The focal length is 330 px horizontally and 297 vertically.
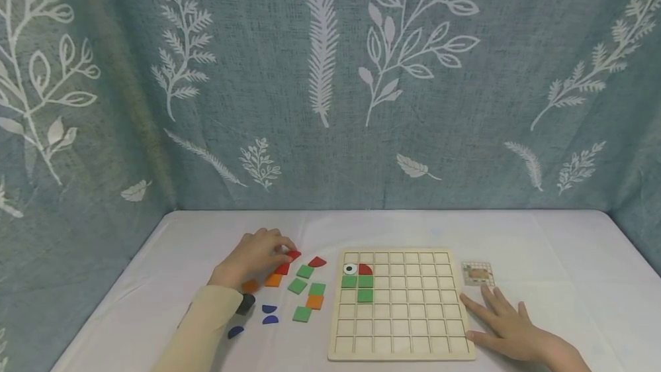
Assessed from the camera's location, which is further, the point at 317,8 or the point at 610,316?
the point at 610,316

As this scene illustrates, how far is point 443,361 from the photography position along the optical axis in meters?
0.474

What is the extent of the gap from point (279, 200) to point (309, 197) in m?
0.064

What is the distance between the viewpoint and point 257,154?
0.630 metres

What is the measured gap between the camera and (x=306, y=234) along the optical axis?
0.694m

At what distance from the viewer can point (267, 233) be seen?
63.0 centimetres

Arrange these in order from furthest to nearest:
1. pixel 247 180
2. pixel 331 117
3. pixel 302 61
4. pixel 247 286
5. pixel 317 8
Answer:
1. pixel 247 180
2. pixel 247 286
3. pixel 331 117
4. pixel 302 61
5. pixel 317 8

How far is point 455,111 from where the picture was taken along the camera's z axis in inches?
20.86

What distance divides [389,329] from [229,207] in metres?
0.449

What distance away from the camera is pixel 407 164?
2.065ft

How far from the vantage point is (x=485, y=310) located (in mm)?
503

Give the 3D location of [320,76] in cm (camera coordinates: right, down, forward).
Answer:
(-1.4, -18.2, 49.3)

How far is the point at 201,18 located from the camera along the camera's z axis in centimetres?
46.1

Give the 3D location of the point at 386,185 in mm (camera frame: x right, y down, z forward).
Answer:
(119, -2, 683)

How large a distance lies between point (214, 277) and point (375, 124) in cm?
36.6

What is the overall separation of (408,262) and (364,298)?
115 mm

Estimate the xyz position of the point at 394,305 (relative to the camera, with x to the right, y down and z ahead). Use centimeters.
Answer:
(10.8, 22.4, 54.8)

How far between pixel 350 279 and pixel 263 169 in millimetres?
284

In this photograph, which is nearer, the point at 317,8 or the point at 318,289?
the point at 317,8

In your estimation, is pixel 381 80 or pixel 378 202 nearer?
pixel 381 80

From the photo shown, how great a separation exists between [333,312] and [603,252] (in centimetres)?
54.3

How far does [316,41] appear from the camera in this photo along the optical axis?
456mm

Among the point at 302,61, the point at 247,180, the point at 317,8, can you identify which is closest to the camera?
the point at 317,8
